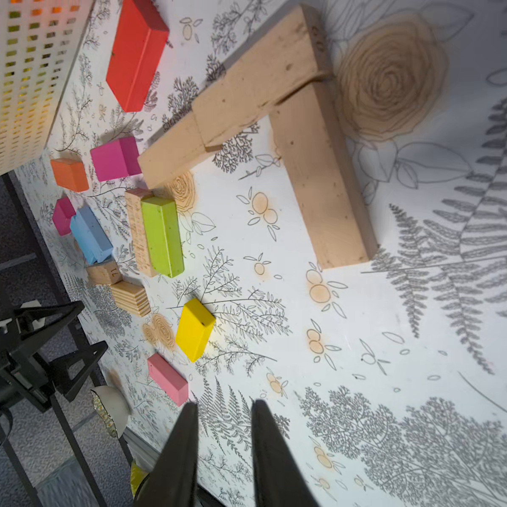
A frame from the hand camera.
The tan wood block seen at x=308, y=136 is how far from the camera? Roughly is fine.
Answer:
0.12 metres
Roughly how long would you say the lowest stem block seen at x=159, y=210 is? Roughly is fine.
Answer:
0.06 metres
